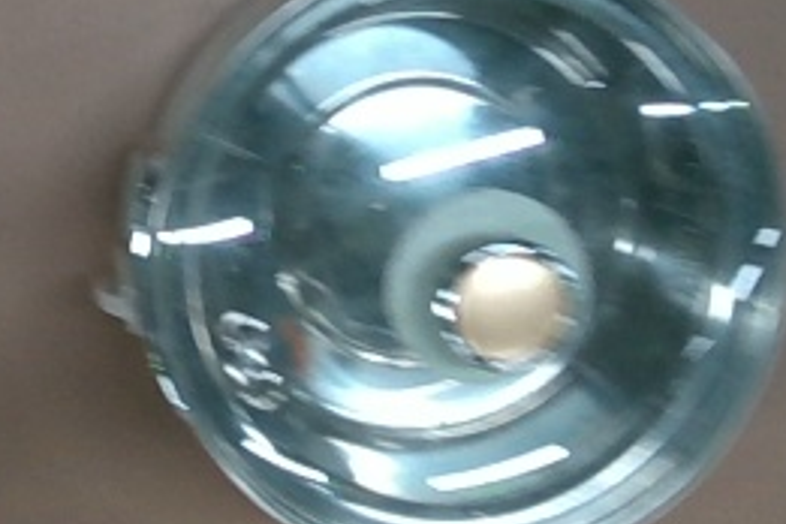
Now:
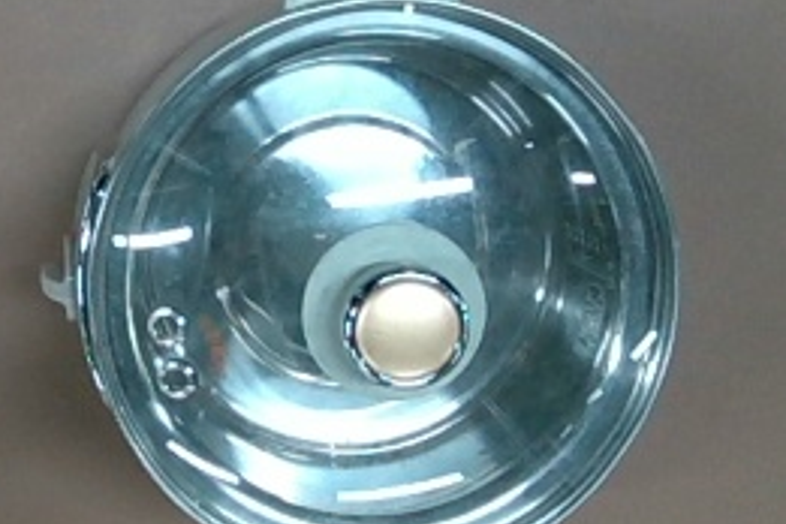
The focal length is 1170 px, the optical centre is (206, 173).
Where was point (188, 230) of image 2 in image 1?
[246, 222]
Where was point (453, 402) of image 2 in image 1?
[551, 370]
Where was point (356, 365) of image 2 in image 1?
[450, 348]
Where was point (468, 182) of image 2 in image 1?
[536, 133]
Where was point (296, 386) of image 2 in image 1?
[381, 372]
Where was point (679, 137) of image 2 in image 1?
[750, 56]
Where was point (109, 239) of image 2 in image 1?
[162, 242]
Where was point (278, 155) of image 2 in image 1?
[328, 129]
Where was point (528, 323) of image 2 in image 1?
[615, 276]
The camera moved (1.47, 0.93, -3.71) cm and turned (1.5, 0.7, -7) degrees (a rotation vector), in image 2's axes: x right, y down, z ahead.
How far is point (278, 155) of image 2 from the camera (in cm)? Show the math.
Same point in image 1: (328, 129)
Lens distortion: small
With the camera's turn undone = (328, 129) rotated by (-1.5, -0.7, 7) degrees = (316, 174)
Parallax in x = 316 - 278 = 38 px
Pixels from centre = 316 - 206 = 110 px
Depth = (focal length * move right - pixels from centre * move ahead) / parallax = (1170 * 1.47 - 110 * (-3.71)) / 38 = (1719.9 - (-408.1)) / 38 = 2128 / 38 = 56.0 cm
